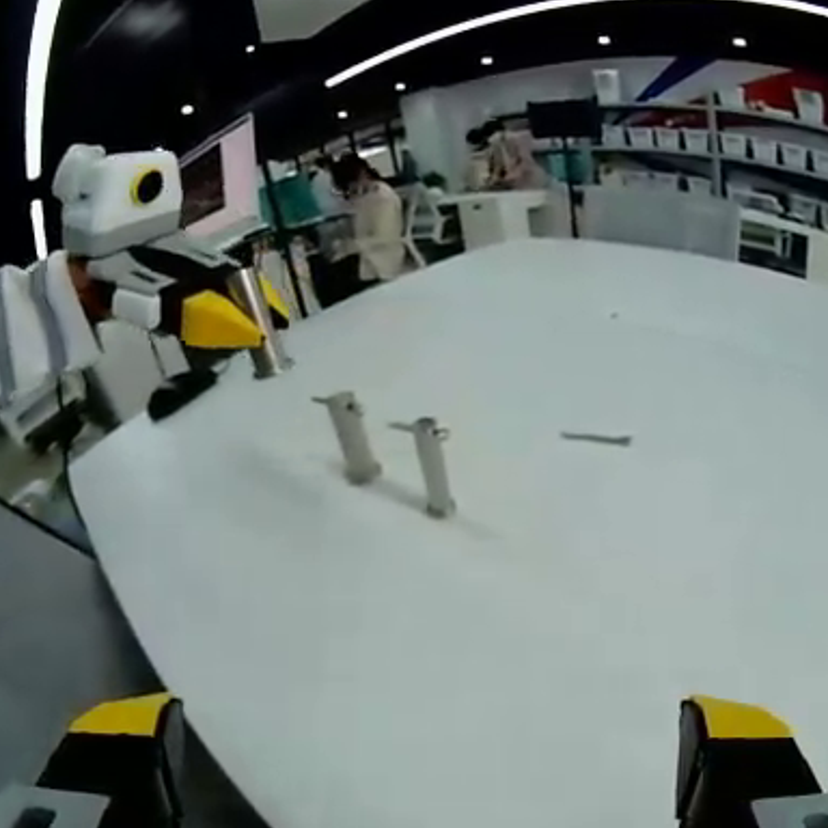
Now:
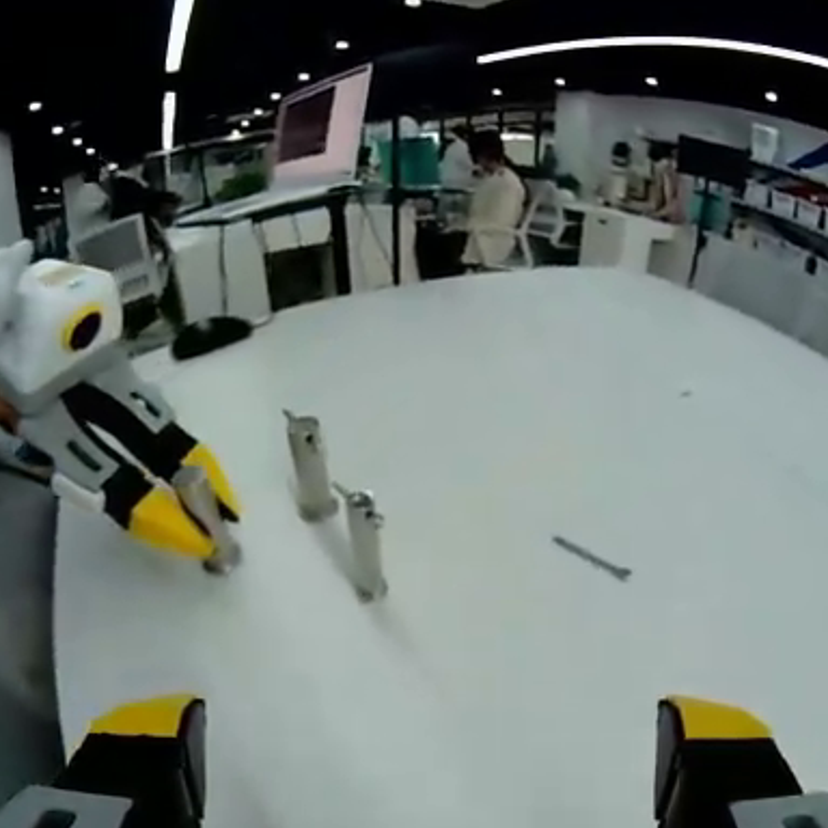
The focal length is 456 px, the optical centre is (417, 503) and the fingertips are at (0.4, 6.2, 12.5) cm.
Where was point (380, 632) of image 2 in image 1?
[463, 535]
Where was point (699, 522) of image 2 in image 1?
[666, 395]
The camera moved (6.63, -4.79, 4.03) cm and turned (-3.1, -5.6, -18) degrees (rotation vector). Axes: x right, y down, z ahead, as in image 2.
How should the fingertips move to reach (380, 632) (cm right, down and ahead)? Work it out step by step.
Same point in image 1: (463, 535)
Lens distortion: small
With the camera's turn undone = (463, 535) rotated by (3.1, 5.6, 18) degrees = (499, 531)
Parallax in x = 499 - 380 = 119 px
Pixels from centre = 499 - 417 = 82 px
Depth = (focal length · move right - pixels from centre · move ahead) / parallax = (456 · 6.63 - 82 · 4.03) / 119 = (3023.28 - 330.46) / 119 = 2692.82 / 119 = 22.6 cm
Right of the camera ≈ -1.9 cm
Down from the camera ≈ 6.6 cm
From the fingertips = (right, down, depth) - fingertips = (-1.9, 6.6, 22.6) - (0.4, 6.2, 12.5) = (-2.3, 0.4, 10.1) cm
If I closed now, would that point be between the fingertips? no
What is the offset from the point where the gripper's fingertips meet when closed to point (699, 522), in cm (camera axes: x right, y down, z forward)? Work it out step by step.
Same point in image 1: (666, 395)
Lens distortion: too large to triangulate
Depth ≈ 27.3 cm
Right of the camera ≈ 19.5 cm
Down from the camera ≈ 1.4 cm
From the fingertips = (right, down, depth) - fingertips = (19.5, 1.4, 27.3) - (0.4, 6.2, 12.5) = (19.1, -4.8, 14.8) cm
If I closed now, would that point be between the fingertips? no
